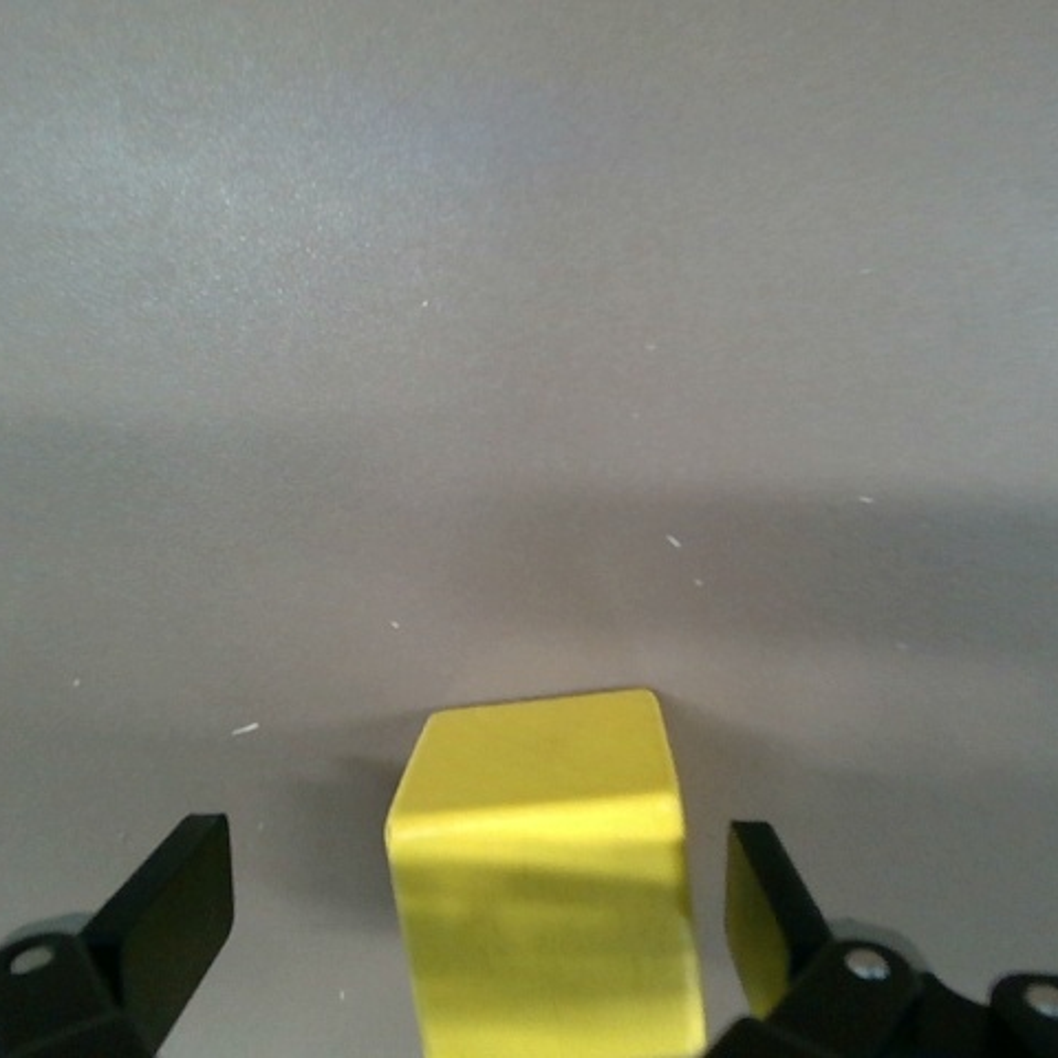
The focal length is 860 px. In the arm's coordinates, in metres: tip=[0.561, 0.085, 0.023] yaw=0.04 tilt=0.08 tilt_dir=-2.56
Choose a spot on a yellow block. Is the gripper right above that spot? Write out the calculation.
Yellow block: at (545, 862)
Where the gripper would land: (487, 842)
Error right in the image ≈ 0.012 m
Error up in the image ≈ 0.011 m, ignoring height (the point only appears below the landing spot because of the viewpoint)
Image right, in the arm's axes = (cos(yaw), sin(yaw)) = (cos(0.04), sin(0.04)) = (0.999, 0.040)
Image up, in the arm's axes = (-sin(yaw), cos(yaw)) = (-0.040, 0.999)
Move = error right * image right + error up * image up = 0.012 * (0.999, 0.040) + 0.011 * (-0.040, 0.999) = (0.012, 0.011) m
New position = tip + move = (0.561, 0.085) + (0.012, 0.011) = (0.573, 0.096) m
Distance to move = sqrt(0.012^2 + 0.011^2) = 0.016 m
Lined up (within 0.02 m)? 0.016 < 0.02, so yes
